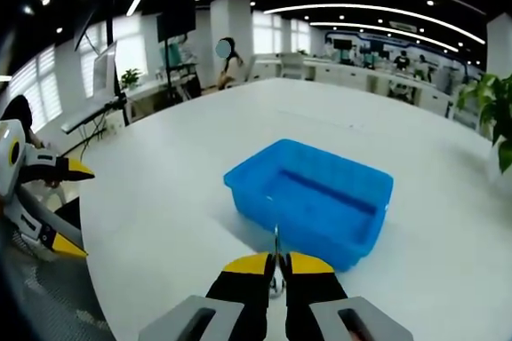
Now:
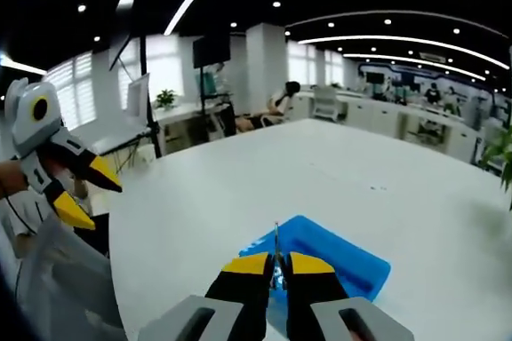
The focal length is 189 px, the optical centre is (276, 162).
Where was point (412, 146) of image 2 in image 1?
[385, 99]
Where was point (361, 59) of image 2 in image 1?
[328, 28]
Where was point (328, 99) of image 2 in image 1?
[295, 63]
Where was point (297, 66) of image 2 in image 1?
[262, 35]
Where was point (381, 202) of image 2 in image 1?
[363, 138]
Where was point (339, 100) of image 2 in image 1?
[306, 65]
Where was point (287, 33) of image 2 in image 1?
[252, 3]
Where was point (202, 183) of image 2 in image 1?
[175, 136]
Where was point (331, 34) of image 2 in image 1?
[298, 2]
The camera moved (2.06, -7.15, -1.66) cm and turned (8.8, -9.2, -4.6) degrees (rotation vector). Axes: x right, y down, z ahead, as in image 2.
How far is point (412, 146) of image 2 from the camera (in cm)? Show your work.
In image 1: (385, 99)
Lens distortion: too large to triangulate
Depth by eye ≈ 72.2 cm
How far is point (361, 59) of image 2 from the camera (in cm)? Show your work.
In image 1: (328, 28)
Lens distortion: too large to triangulate
Depth by eye ≈ 508.4 cm
